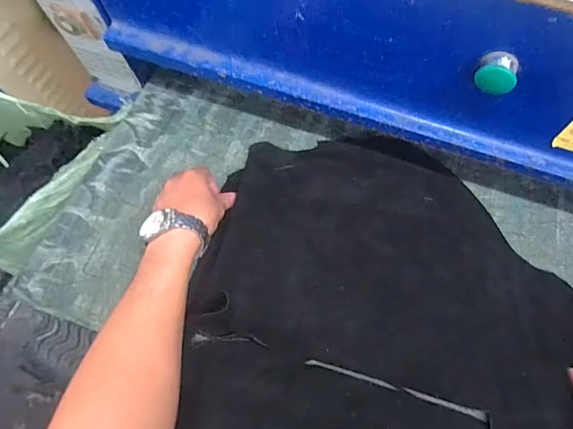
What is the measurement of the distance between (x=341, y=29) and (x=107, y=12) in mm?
324

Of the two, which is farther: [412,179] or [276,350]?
[412,179]

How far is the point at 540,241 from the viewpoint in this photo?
55.8 centimetres

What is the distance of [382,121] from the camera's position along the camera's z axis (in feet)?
1.66

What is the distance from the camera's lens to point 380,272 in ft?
1.87

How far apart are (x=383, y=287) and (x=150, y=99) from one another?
45.3cm

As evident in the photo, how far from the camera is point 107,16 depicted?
569mm

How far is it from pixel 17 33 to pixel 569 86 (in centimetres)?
130.9

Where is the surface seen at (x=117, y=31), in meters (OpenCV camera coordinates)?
(-0.218, -0.244, 0.571)

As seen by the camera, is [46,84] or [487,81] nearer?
[487,81]

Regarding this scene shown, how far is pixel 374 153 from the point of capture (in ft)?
2.01

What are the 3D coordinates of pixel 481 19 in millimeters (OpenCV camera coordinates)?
(176, -175, 342)

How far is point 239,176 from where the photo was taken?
61.2 centimetres

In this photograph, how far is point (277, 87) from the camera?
527 millimetres

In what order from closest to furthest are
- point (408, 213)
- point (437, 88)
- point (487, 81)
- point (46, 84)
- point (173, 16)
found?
point (487, 81) < point (437, 88) < point (173, 16) < point (408, 213) < point (46, 84)

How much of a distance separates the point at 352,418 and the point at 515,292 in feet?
0.85

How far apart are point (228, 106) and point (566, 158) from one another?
482mm

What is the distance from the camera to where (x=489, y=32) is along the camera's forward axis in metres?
0.35

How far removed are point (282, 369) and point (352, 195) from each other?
0.783 ft

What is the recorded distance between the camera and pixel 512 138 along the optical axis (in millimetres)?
467

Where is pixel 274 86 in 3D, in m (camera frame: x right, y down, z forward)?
(-0.013, -0.164, 0.528)

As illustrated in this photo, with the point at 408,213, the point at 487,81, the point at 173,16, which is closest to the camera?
the point at 487,81

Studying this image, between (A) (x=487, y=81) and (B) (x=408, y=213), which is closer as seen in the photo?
(A) (x=487, y=81)
